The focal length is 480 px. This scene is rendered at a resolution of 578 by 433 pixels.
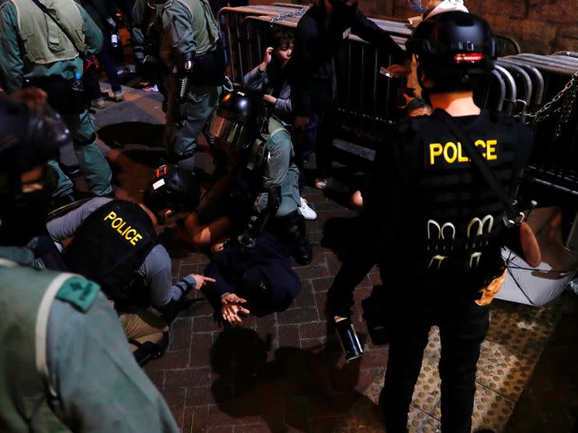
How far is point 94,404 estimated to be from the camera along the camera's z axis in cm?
131

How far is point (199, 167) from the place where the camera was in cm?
627

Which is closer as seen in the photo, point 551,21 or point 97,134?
point 551,21

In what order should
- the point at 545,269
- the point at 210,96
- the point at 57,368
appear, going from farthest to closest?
1. the point at 210,96
2. the point at 545,269
3. the point at 57,368

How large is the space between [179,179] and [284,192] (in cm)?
101

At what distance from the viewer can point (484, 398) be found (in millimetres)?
3283

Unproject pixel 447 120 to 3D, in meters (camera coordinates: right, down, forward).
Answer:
(0.67, -0.40, 2.03)

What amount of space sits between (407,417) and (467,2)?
18.6ft

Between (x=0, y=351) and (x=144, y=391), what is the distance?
397 mm

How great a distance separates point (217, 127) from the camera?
397cm

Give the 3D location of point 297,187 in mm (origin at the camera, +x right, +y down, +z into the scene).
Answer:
(85, -280, 4594)

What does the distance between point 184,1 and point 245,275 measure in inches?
119

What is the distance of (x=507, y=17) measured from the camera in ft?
20.4

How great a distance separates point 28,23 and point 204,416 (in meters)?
3.86

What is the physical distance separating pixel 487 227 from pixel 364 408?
168 centimetres

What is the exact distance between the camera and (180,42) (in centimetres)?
503

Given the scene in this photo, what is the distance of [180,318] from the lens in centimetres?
402

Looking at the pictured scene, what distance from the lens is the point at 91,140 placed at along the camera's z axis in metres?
5.12

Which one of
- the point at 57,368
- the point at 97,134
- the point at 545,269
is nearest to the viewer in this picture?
the point at 57,368

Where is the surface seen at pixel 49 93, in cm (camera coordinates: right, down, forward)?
(-235, -121, 474)

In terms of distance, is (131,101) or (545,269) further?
(131,101)

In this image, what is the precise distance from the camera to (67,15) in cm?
471

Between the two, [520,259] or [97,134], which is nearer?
[520,259]
